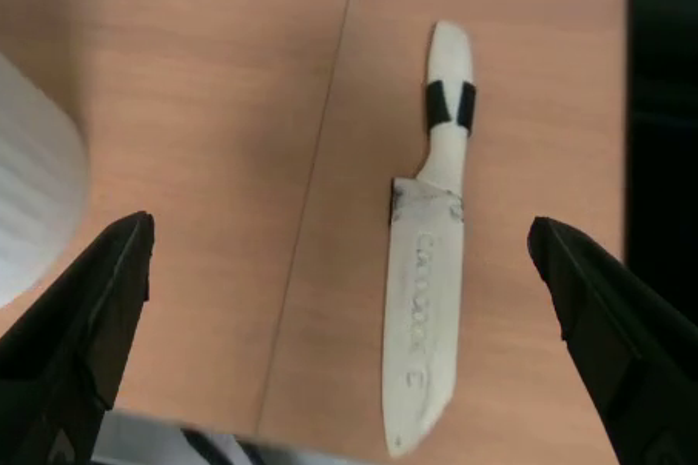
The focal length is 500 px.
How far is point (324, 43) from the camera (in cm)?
34.5
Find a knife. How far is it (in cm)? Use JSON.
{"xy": [427, 205], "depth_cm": 28.8}
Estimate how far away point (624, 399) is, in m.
0.089
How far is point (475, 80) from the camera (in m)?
0.327
